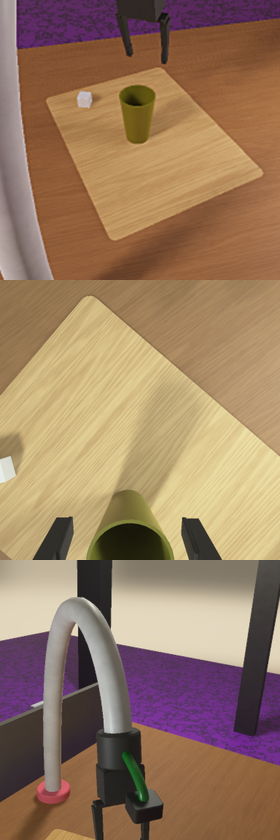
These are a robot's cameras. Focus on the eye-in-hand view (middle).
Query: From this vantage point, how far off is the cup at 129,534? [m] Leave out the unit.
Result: 0.280
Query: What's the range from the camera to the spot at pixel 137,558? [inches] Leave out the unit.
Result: 9.4
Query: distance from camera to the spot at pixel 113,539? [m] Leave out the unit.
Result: 0.258
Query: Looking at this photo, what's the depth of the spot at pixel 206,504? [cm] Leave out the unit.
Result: 30.5
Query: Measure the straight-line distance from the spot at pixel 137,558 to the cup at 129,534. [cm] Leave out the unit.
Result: 4.3
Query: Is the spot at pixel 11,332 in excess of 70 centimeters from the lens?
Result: No.
